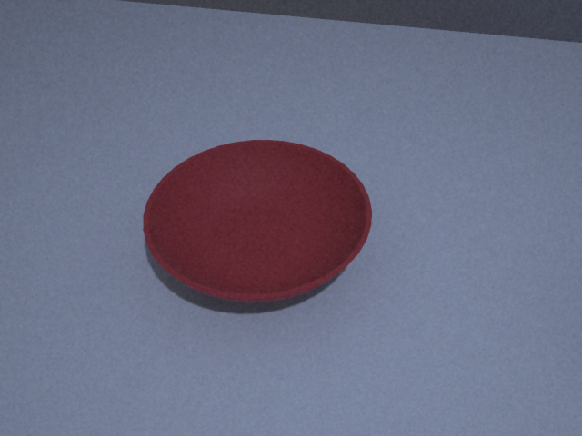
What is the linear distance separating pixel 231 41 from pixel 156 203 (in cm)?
27.5

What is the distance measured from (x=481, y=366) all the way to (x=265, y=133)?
22.9 cm

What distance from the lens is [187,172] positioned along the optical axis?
30.4cm

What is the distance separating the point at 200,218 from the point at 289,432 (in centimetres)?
14.0

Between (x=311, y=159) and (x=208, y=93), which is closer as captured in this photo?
(x=311, y=159)

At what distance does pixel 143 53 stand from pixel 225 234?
27.0 centimetres

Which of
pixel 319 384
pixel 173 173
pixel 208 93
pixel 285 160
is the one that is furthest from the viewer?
pixel 208 93

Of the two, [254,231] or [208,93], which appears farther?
[208,93]

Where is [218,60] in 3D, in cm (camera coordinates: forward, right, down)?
(46.7, -6.9, -15.2)

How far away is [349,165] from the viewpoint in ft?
1.16

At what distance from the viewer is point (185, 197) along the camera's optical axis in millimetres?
301

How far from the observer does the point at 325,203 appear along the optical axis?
306 mm

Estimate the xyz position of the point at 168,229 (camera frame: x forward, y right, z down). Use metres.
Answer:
(0.282, -0.071, 0.007)

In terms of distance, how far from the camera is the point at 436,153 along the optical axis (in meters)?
0.36

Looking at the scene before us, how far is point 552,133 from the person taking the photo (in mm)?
380

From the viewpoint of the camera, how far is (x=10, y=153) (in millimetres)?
364

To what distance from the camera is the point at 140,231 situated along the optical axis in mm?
306
